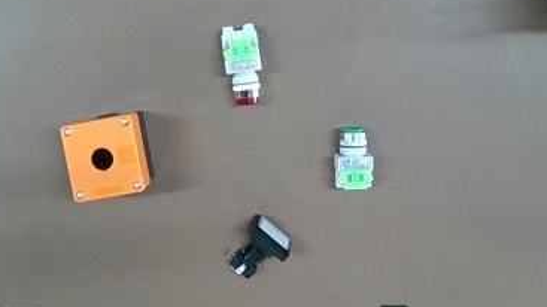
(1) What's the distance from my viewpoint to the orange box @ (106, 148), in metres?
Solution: ~0.561 metres
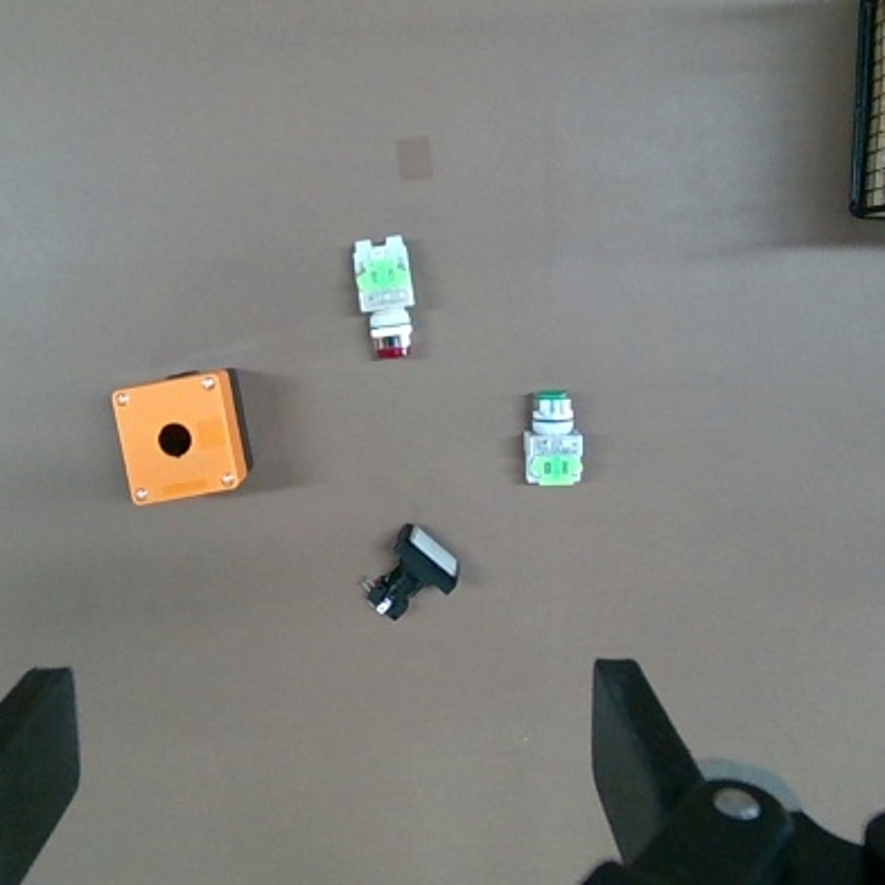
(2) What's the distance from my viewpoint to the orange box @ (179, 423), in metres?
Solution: ~0.565 metres
